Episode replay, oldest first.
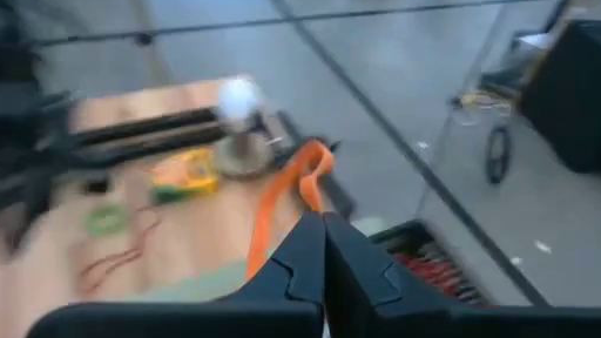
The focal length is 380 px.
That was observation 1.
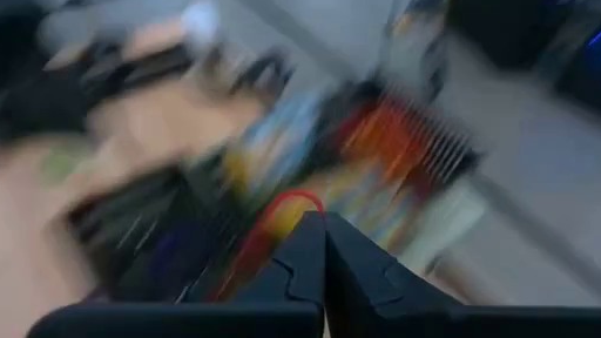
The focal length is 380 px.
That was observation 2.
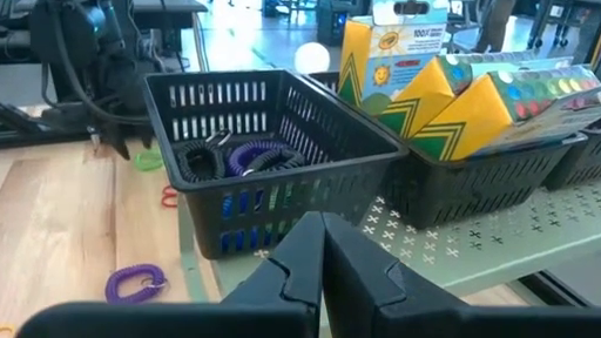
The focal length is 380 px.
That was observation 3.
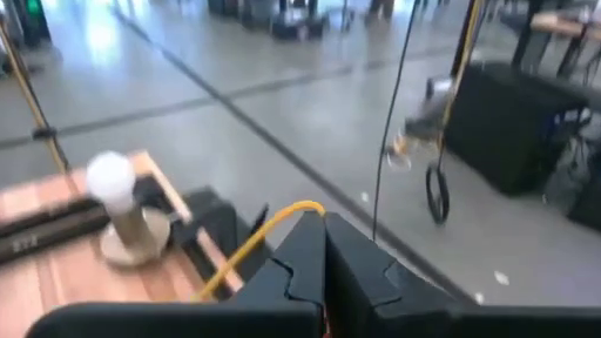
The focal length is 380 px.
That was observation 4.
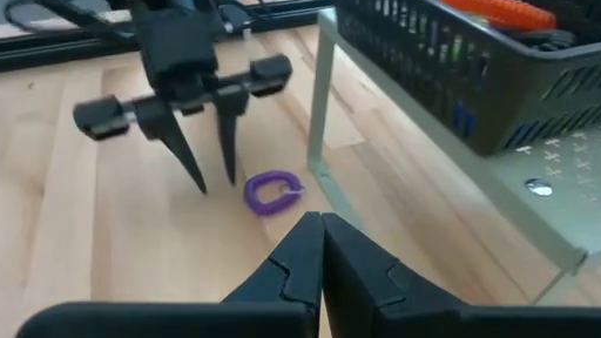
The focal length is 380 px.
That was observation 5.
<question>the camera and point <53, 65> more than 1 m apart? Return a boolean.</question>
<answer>false</answer>
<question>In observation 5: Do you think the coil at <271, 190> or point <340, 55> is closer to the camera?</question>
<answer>the coil at <271, 190></answer>
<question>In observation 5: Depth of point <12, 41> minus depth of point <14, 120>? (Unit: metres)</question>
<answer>0.10 m</answer>
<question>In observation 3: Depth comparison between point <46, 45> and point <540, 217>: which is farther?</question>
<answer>point <46, 45></answer>
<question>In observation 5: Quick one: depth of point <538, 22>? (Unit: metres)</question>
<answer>0.19 m</answer>
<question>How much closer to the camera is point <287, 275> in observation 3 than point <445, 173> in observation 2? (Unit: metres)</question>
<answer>0.32 m</answer>
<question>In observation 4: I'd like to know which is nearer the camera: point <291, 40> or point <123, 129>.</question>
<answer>point <123, 129></answer>
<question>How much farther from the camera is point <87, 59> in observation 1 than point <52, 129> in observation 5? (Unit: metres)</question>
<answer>1.78 m</answer>
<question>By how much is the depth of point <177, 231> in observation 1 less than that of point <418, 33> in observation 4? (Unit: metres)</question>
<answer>4.29 m</answer>
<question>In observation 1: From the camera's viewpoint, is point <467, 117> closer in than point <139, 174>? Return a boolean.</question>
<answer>false</answer>
